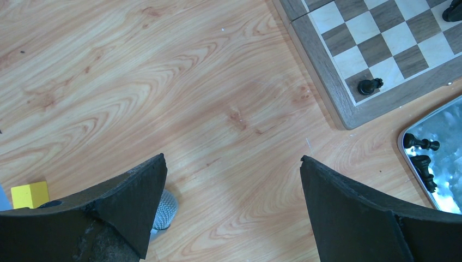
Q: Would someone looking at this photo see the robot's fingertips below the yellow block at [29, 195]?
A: No.
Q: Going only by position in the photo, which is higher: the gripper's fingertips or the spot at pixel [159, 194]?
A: The gripper's fingertips are higher in the photo.
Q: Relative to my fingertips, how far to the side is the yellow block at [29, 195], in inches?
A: For the yellow block at [29, 195]: 9.9in left.
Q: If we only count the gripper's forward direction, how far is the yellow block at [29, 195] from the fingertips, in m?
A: I'd say 0.041m.
